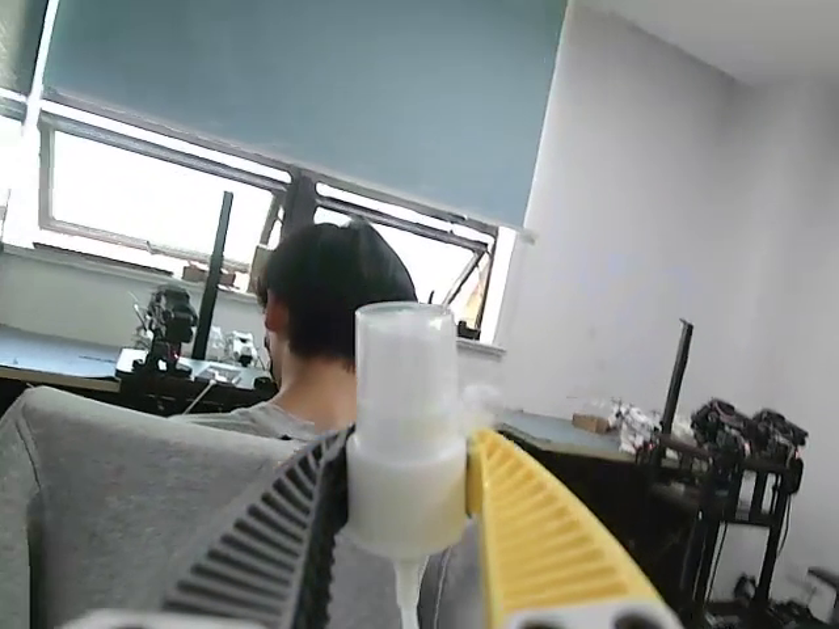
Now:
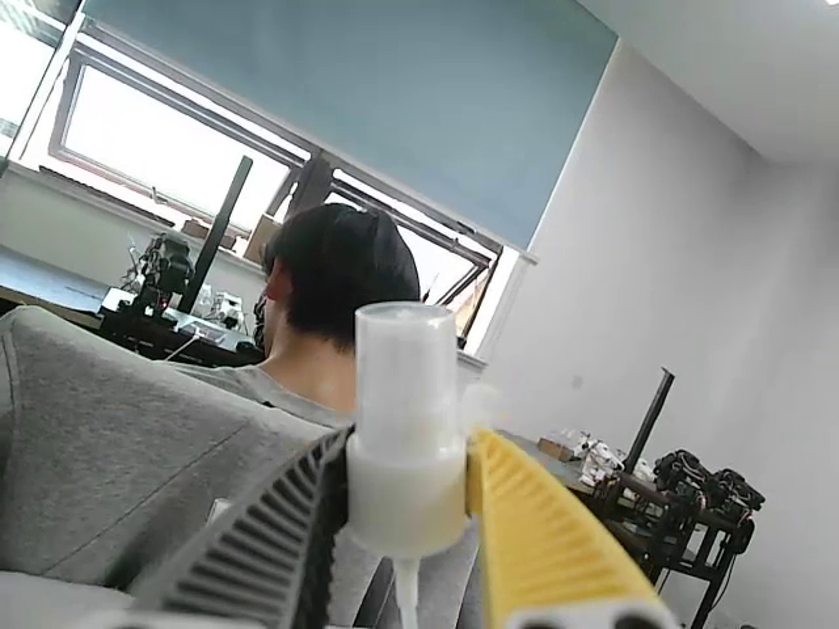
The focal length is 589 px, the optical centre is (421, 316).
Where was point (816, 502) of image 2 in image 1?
out of view
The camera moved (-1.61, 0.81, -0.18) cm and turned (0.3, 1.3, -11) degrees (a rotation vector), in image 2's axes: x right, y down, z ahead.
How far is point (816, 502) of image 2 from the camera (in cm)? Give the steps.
In image 1: out of view, so can't triangulate
Estimated depth ≈ 259.7 cm
